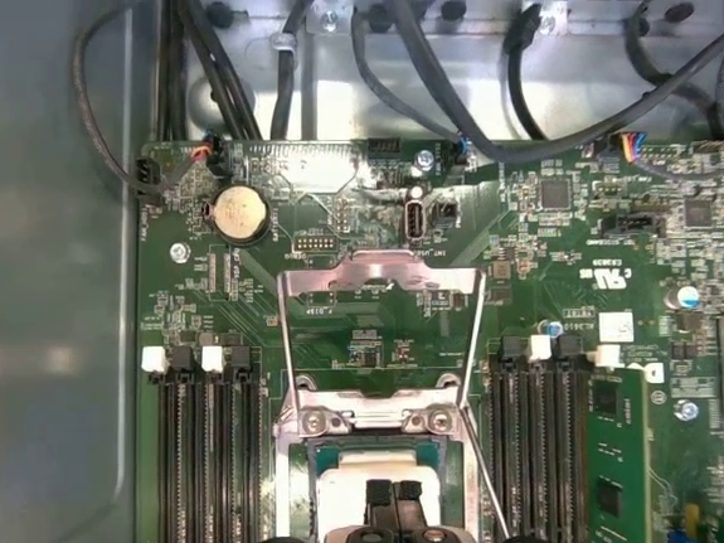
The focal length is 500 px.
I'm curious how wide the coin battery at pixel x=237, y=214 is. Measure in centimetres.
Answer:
2.2 cm
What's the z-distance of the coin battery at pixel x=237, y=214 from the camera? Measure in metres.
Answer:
0.186 m
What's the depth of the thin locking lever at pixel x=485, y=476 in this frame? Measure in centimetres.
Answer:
18.7 cm
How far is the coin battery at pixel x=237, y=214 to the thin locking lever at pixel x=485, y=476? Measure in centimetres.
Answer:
13.5 cm
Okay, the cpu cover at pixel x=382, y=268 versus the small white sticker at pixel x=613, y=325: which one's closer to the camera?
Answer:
the cpu cover
